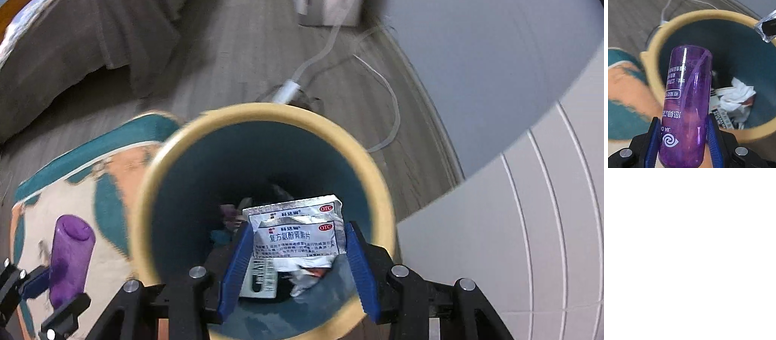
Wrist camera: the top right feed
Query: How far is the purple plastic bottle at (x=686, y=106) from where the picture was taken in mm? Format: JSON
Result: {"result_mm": 106}
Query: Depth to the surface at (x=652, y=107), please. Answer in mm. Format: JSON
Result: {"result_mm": 234}
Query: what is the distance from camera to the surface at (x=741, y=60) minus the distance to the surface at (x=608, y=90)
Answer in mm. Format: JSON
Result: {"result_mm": 146}
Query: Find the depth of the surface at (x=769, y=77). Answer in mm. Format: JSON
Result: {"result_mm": 330}
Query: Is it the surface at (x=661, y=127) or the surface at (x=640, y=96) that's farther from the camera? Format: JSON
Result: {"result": "surface at (x=640, y=96)"}
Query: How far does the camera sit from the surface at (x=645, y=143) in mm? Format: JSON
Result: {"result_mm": 85}
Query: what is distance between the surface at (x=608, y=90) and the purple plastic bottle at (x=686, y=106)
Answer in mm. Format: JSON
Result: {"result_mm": 192}
